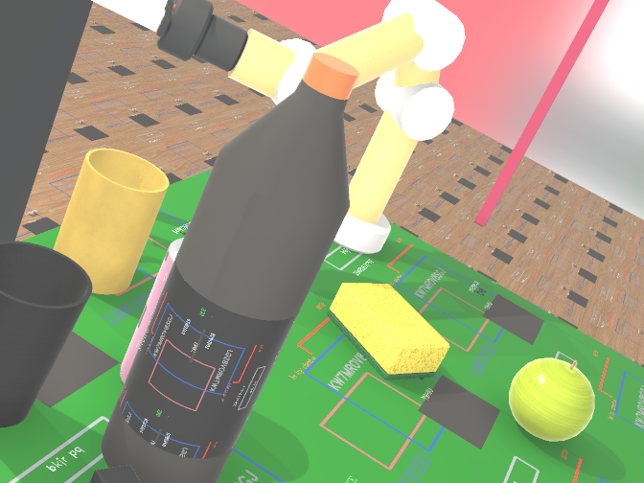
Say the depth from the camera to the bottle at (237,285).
About 0.579m
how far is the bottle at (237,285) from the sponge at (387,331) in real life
About 0.360m
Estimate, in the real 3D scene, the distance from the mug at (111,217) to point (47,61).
About 0.644m
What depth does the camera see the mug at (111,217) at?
About 0.804m
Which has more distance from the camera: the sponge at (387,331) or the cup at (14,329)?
The sponge
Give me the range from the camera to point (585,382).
About 0.918m
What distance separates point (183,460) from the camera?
About 0.635m
